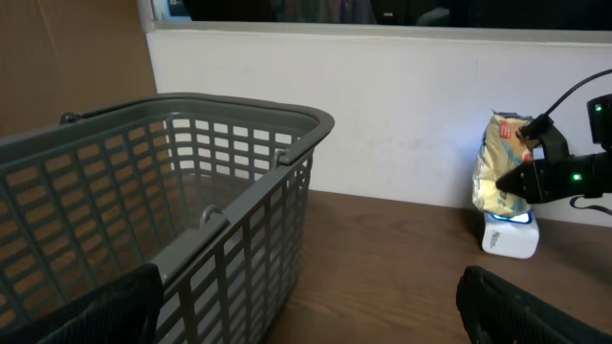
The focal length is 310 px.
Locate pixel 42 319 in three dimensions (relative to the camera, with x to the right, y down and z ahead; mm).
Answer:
(-53, 30, 62)

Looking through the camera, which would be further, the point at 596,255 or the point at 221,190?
the point at 596,255

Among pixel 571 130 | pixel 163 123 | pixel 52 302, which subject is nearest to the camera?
pixel 52 302

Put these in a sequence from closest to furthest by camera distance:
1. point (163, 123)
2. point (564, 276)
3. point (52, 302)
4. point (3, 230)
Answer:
1. point (3, 230)
2. point (52, 302)
3. point (163, 123)
4. point (564, 276)

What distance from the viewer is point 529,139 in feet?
1.559

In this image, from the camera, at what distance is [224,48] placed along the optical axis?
0.657m

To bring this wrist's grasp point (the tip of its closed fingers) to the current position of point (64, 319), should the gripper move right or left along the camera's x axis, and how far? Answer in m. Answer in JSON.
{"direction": "left", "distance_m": 0.048}

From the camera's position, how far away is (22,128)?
47.8cm

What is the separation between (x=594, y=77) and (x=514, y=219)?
28.0 centimetres

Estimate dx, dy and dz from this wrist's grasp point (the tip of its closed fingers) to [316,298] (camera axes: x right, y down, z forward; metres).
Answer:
(0.013, 0.160, 0.379)

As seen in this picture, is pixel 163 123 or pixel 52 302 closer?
pixel 52 302

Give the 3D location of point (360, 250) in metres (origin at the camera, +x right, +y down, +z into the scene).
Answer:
(0.096, 0.145, 0.574)

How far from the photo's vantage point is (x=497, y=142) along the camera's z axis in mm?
505

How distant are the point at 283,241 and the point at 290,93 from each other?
1.348ft

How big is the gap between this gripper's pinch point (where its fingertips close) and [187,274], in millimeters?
93

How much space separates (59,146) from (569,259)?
2.625ft

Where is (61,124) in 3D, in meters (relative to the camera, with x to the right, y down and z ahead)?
(-0.272, -0.053, 0.338)

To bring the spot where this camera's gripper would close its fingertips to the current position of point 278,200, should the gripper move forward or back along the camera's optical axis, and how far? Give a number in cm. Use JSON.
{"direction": "forward", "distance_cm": 20.4}

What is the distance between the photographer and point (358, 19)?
630 millimetres

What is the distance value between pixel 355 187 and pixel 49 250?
0.566 m

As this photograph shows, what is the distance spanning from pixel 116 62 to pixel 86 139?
0.332 m

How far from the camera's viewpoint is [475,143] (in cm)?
63.6

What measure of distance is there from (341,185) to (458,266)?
0.999ft

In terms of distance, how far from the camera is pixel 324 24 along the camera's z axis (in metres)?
0.646

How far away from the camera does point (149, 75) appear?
0.694 m

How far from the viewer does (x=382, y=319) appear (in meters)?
0.444
